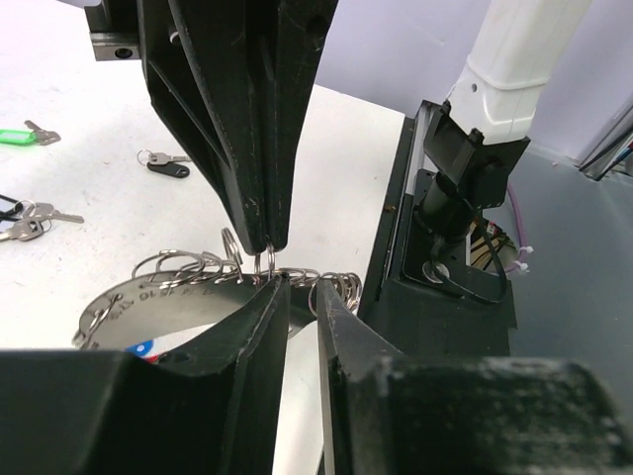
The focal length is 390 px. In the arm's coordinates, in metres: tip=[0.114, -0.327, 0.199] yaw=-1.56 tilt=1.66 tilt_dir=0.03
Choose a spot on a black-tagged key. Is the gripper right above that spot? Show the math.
Black-tagged key: at (169, 165)
Going straight down, the gripper lands at: (257, 439)
Offset right in the picture ≈ -0.135 m
Offset up in the picture ≈ 0.278 m
Picture right, in the arm's axes = (cos(yaw), sin(yaw)) = (cos(-1.56), sin(-1.56)) = (0.011, -1.000)
Picture up, in the arm's axes = (-sin(yaw), cos(yaw)) = (1.000, 0.011)
Move = offset right × picture right + offset up × picture up = -0.135 × (0.011, -1.000) + 0.278 × (1.000, 0.011) = (0.277, 0.138) m
Target = tip + move = (0.114, -0.327) + (0.277, 0.138) = (0.391, -0.189) m
Length of the move = √(0.277² + 0.138²) = 0.309 m
Lined up (within 0.02 m)? 0.309 ≥ 0.02, so no
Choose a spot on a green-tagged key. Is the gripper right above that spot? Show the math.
Green-tagged key: at (20, 137)
Going straight down, the gripper lands at: (257, 439)
Offset right in the picture ≈ -0.299 m
Offset up in the picture ≈ 0.284 m
Picture right, in the arm's axes = (cos(yaw), sin(yaw)) = (cos(-1.56), sin(-1.56)) = (0.011, -1.000)
Picture up, in the arm's axes = (-sin(yaw), cos(yaw)) = (1.000, 0.011)
Move = offset right × picture right + offset up × picture up = -0.299 × (0.011, -1.000) + 0.284 × (1.000, 0.011) = (0.281, 0.302) m
Target = tip + move = (0.114, -0.327) + (0.281, 0.302) = (0.395, -0.025) m
Length of the move = √(0.281² + 0.302²) = 0.413 m
Lined up (within 0.02 m)? 0.413 ≥ 0.02, so no
